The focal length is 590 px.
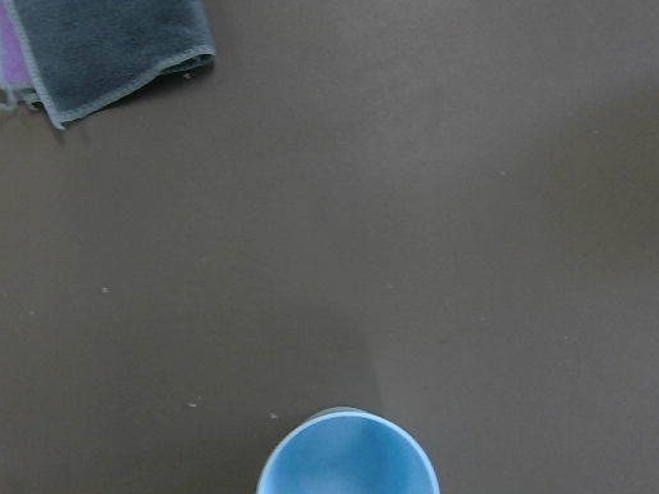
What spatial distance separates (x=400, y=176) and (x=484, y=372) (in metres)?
0.12

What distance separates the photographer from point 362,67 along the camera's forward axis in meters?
0.35

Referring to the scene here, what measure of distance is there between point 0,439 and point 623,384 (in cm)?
34.7

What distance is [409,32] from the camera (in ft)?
1.16

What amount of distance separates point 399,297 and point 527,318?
0.233 feet

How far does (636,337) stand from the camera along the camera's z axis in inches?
13.20

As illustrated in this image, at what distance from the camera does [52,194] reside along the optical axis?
13.33 inches

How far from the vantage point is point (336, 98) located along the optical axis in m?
0.35

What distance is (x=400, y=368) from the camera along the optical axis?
331 mm

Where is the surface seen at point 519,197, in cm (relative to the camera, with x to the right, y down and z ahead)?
(10.7, -2.8, 34.3)

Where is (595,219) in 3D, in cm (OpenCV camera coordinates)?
(14.9, -1.5, 34.3)

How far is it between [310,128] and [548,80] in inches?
5.49

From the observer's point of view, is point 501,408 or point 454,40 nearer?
point 501,408

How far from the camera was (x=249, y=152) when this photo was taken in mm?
344

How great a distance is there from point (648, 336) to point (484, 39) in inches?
7.53

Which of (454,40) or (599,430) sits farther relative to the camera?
(454,40)

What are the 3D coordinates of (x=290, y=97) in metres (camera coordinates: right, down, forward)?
(-0.023, -0.087, 0.348)

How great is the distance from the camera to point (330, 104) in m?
0.35

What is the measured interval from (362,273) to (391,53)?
130mm

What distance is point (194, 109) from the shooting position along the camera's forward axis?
1.136ft
